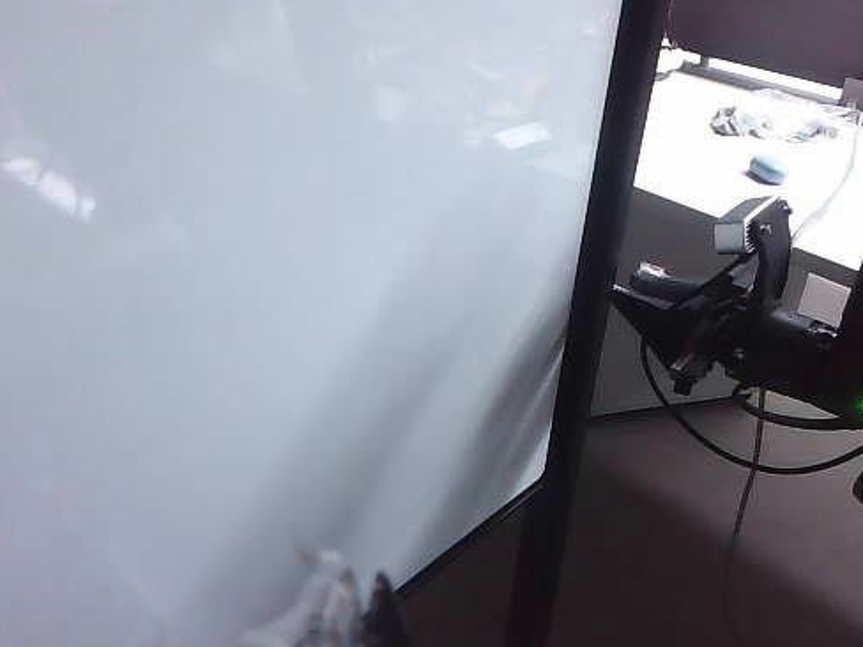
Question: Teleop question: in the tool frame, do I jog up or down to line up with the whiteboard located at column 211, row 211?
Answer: Down

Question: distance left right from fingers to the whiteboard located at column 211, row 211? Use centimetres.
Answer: Left 8.9 cm

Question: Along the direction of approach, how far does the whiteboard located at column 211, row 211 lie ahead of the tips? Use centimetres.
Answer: Around 25.0 cm

